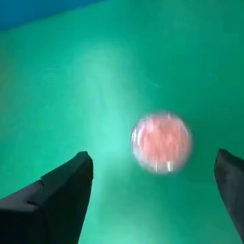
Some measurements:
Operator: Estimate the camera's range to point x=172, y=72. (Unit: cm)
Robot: about 19cm
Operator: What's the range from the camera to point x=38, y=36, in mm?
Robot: about 224mm
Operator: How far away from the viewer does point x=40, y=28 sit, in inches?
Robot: about 9in
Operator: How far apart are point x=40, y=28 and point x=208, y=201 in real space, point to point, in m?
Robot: about 0.22m
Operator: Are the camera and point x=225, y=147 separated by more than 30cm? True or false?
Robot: false
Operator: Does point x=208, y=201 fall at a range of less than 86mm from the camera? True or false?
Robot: false
